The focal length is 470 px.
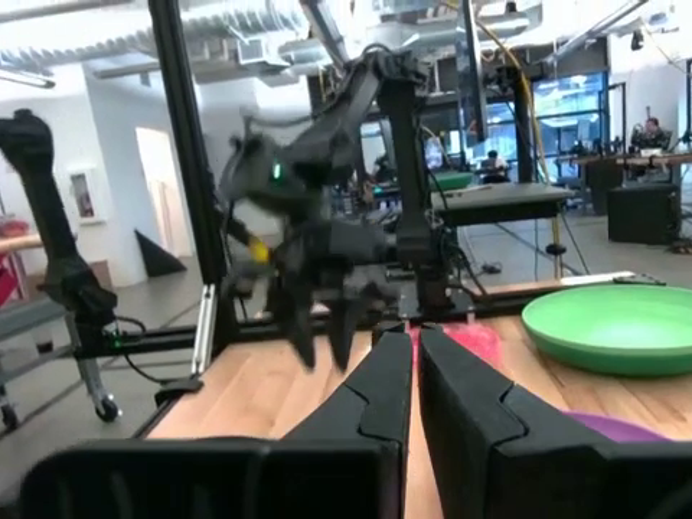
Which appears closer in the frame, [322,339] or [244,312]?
[322,339]

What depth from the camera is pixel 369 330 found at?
767 mm

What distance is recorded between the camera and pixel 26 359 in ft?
7.703

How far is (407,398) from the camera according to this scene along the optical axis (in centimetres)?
7.1

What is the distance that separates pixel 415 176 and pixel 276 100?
525.0 centimetres

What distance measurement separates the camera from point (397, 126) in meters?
0.697

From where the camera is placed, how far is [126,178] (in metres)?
5.465

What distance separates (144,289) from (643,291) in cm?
500.6

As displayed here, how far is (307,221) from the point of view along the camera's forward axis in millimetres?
467

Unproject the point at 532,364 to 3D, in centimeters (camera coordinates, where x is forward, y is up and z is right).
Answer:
(57.1, -13.1, 23.5)

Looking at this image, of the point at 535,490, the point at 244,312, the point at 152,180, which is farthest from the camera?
the point at 152,180

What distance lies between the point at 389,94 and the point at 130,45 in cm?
506.0

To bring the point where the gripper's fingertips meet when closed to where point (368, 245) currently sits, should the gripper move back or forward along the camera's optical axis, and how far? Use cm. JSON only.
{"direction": "forward", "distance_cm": 34.5}

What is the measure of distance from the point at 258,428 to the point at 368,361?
47.9cm

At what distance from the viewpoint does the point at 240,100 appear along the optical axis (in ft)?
18.066

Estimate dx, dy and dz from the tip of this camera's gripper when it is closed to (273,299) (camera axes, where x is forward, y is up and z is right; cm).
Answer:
(33.1, -1.7, -8.4)

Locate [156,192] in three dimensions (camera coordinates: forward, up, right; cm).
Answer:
(574.4, 80.1, -225.8)

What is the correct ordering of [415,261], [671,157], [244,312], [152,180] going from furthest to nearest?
[152,180] → [671,157] → [244,312] → [415,261]

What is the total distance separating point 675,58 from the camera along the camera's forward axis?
469.3 cm

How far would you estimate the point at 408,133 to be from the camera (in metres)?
0.694

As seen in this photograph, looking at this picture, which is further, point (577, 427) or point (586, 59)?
point (586, 59)

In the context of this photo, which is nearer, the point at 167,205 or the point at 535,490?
the point at 535,490

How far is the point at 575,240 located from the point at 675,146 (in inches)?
55.72

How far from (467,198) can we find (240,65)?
4878 mm

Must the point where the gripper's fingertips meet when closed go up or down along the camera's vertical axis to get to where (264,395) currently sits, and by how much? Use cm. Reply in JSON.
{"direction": "down", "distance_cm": 15.3}

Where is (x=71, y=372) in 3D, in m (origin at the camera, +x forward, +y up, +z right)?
(3.157, -0.743, -1.794)

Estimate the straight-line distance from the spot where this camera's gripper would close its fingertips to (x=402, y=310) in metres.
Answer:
0.682
